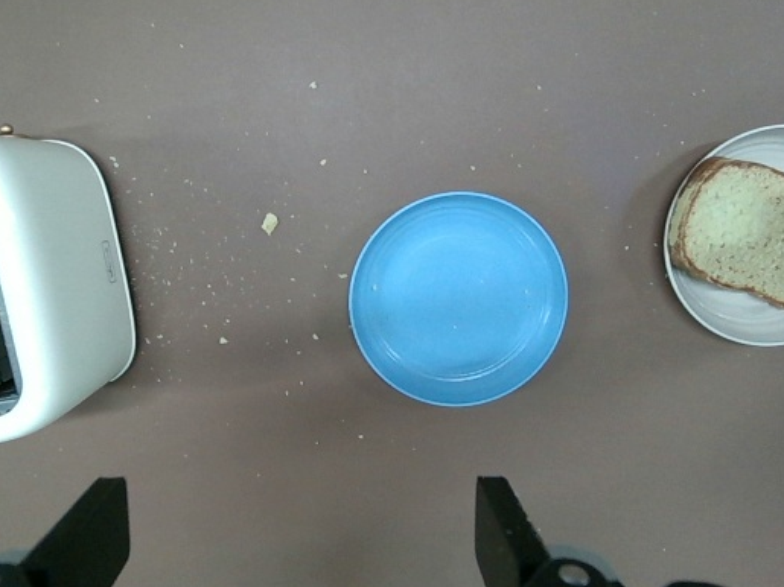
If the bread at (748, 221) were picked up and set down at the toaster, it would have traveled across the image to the left.
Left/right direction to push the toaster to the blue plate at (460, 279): right.
